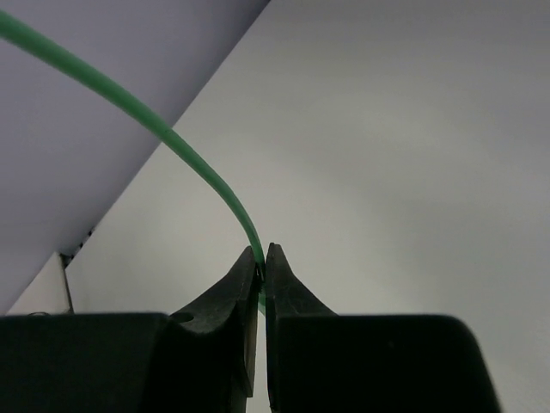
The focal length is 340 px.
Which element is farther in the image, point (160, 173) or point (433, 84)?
point (160, 173)

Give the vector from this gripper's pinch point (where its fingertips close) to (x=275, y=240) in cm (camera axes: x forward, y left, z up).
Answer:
(21.0, -0.4, -1.4)

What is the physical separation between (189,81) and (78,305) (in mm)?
455

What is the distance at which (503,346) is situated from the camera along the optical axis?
210 millimetres

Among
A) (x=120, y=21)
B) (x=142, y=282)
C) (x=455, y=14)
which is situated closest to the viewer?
(x=455, y=14)

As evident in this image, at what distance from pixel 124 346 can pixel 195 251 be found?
0.408m

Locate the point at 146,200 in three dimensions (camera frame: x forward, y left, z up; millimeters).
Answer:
(562, 216, 13)

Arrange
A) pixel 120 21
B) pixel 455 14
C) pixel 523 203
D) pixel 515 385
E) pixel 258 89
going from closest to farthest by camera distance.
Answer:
pixel 515 385, pixel 523 203, pixel 455 14, pixel 258 89, pixel 120 21

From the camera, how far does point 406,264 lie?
0.269 metres

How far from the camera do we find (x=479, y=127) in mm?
284

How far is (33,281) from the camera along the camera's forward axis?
0.676m

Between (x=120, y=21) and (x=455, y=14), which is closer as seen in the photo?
(x=455, y=14)

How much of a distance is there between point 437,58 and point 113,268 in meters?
0.518

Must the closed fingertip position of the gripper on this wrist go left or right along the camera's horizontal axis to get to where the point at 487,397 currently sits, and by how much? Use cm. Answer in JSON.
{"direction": "right", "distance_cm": 2.3}

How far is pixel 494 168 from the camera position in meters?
0.262

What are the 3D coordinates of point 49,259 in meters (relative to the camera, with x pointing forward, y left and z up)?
(0.685, 0.463, -0.103)

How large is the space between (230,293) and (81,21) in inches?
25.03

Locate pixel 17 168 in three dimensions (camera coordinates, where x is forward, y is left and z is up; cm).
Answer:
(58.8, 45.4, 7.1)

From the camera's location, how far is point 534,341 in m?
0.203

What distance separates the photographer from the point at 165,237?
0.481 m

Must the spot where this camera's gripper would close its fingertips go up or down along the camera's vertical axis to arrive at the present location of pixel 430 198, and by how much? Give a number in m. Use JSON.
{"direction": "up", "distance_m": 0.028}

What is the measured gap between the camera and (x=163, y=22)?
0.606m

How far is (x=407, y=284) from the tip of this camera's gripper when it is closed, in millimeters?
159

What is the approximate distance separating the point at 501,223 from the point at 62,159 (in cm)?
68.0

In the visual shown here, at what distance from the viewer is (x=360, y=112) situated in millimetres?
372

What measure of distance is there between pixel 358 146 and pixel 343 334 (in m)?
0.337

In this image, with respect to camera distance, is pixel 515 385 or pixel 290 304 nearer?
pixel 290 304
